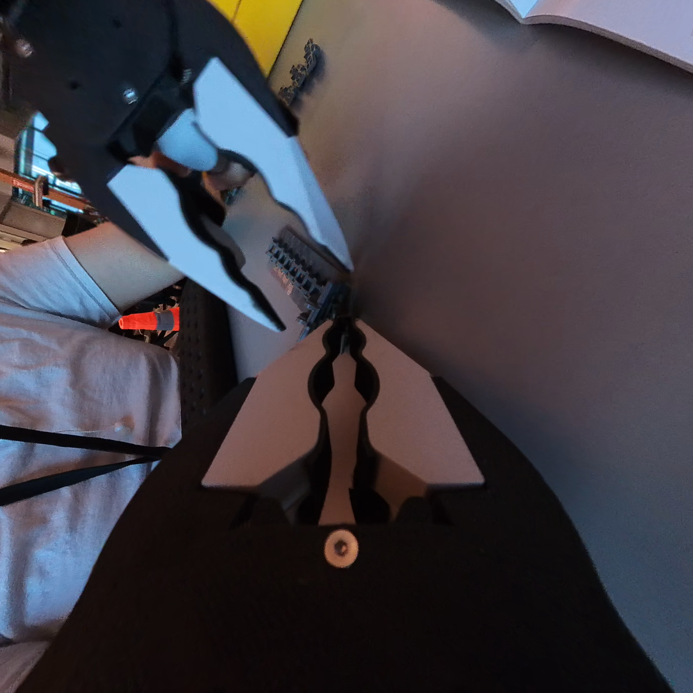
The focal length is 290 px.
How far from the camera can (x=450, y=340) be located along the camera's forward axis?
0.121 meters

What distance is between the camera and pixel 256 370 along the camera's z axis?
0.795 feet

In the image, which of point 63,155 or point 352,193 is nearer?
point 63,155

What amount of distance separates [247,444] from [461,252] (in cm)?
11.0

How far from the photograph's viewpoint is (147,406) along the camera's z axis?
34.4 centimetres

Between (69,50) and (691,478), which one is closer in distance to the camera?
(691,478)

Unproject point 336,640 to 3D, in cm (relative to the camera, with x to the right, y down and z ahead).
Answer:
(-0.1, 4.1, 4.1)

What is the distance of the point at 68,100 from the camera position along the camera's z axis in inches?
4.76

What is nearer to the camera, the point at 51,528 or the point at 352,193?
the point at 352,193

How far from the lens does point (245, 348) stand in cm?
26.5

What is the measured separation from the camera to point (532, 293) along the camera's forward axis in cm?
10.1

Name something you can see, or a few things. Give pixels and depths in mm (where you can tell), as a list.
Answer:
- chain [296,266]
- yellow box [262,26]: 303 mm
- orange cone [150,320]: 1110 mm

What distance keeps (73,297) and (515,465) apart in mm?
468

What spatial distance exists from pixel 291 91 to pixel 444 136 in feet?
0.693

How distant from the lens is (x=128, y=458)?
309mm

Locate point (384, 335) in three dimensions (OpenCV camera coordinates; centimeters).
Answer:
(1.9, -0.5, 14.7)

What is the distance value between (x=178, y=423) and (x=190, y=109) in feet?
1.053

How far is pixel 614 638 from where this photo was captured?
1.71 inches
